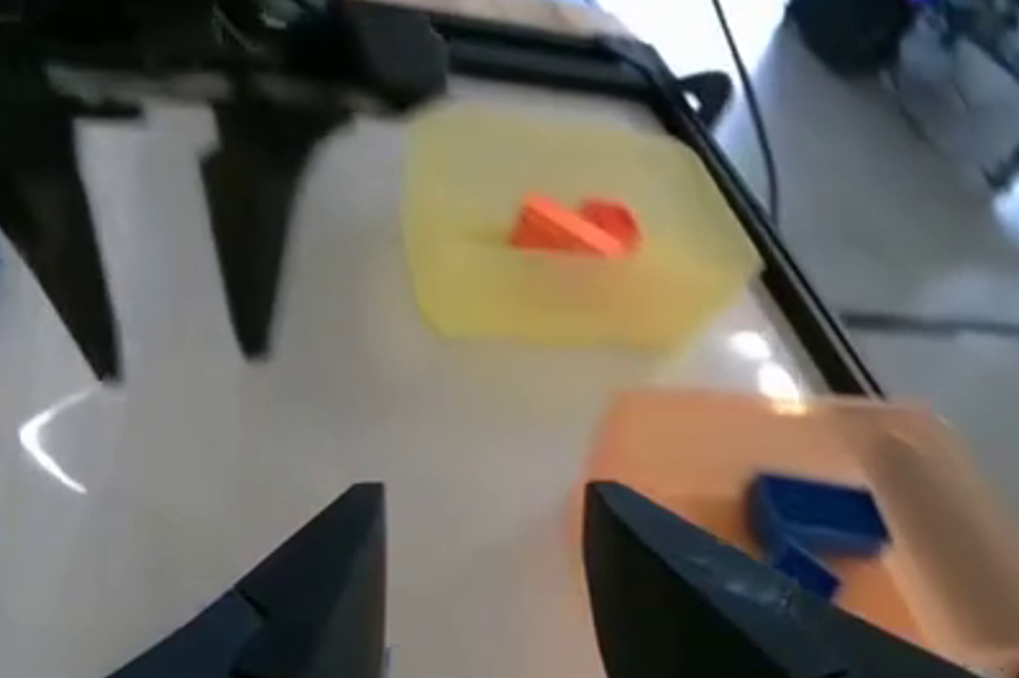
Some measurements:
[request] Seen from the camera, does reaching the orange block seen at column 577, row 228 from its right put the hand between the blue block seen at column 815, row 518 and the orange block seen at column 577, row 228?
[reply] yes
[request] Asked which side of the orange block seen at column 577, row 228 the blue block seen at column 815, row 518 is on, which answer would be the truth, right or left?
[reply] right
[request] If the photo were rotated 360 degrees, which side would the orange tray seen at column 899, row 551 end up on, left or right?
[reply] right
